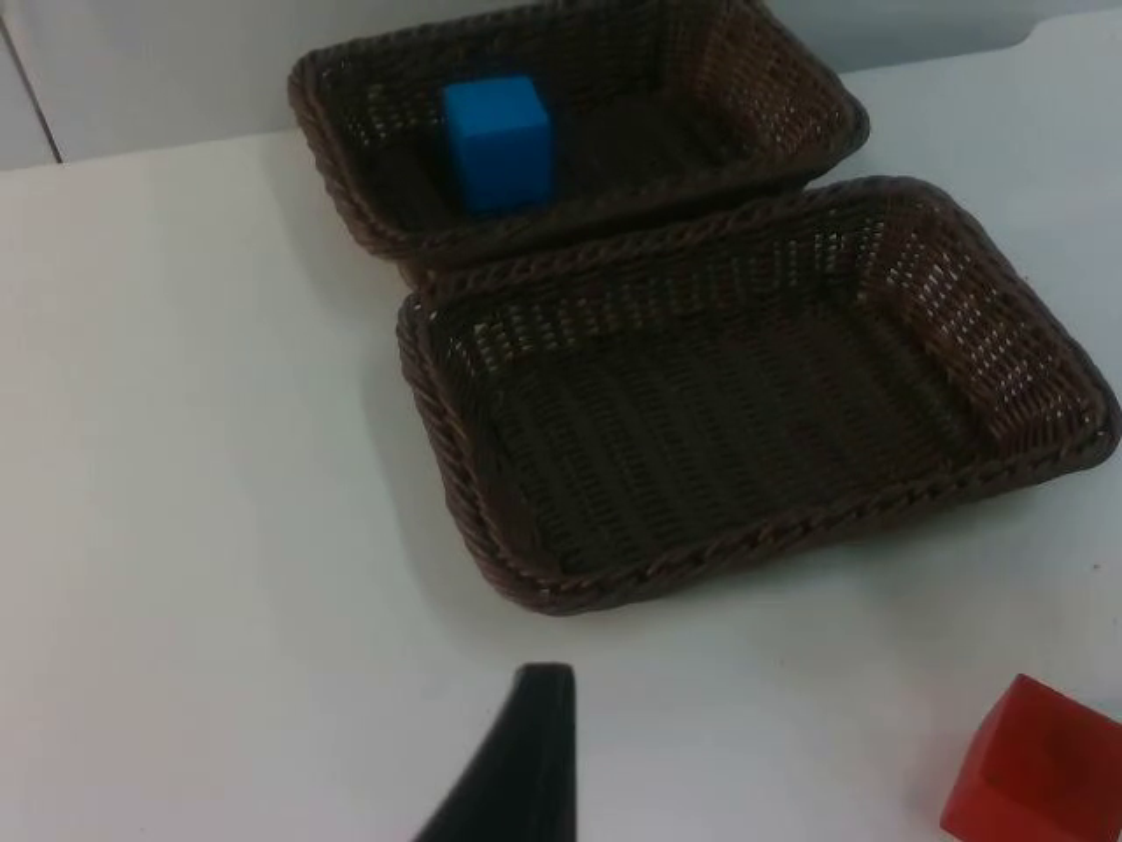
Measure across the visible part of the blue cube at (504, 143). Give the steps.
True size: about 5.5 cm
Opposite edges: (450, 151), (551, 137)
Apparent size = sqrt((551 - 450)^2 + (151 - 137)^2) = 102 px
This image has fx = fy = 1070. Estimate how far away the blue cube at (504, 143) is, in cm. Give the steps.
Depth = focal length * true size / apparent size = 1070 * 5.5 / 102 = 57.7 cm
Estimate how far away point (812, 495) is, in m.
0.50
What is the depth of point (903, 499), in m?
0.44
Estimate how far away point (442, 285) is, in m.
0.51
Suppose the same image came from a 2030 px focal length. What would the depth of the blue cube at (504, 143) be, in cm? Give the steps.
Depth = focal length * true size / apparent size = 2030 * 5.5 / 102 = 109.5 cm
